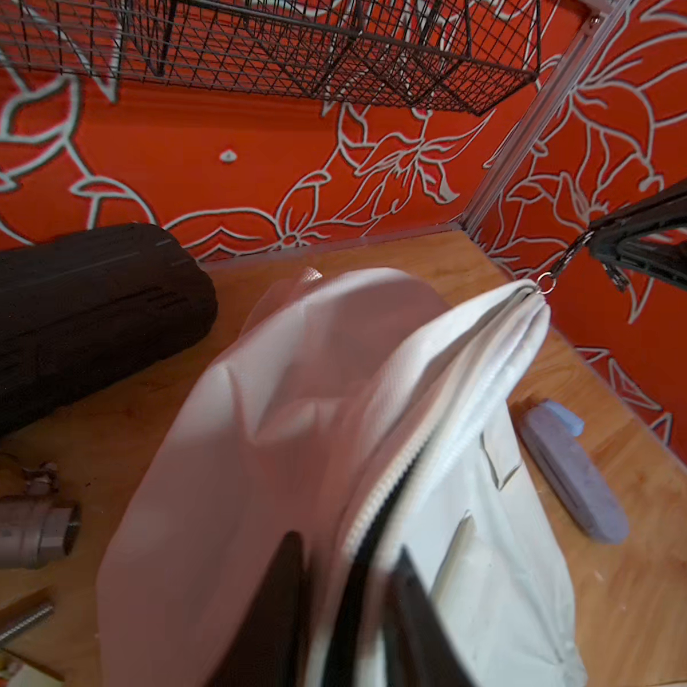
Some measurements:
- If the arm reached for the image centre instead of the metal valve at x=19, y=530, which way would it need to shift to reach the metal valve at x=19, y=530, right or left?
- Left.
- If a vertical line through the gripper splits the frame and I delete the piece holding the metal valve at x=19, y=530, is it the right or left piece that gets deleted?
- Left.
